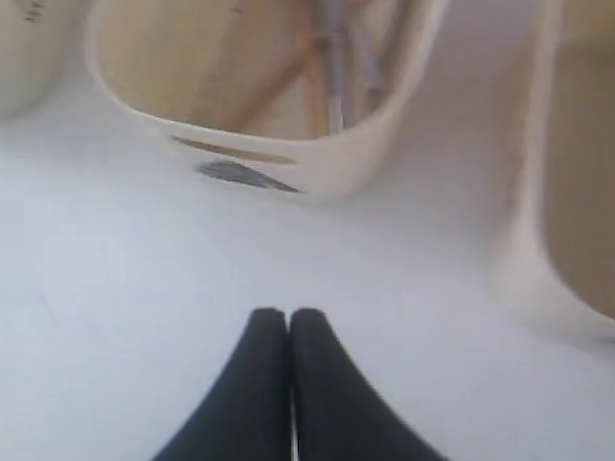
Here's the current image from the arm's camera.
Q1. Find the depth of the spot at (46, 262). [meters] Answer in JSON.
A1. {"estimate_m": 0.470}

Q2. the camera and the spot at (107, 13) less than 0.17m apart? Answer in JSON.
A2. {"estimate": false}

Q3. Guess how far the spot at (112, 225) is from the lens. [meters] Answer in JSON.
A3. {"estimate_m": 0.476}

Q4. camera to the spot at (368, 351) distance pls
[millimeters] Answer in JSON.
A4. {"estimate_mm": 435}

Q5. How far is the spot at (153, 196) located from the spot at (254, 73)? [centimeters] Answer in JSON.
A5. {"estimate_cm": 11.9}

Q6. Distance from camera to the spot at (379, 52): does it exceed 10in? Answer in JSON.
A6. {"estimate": true}

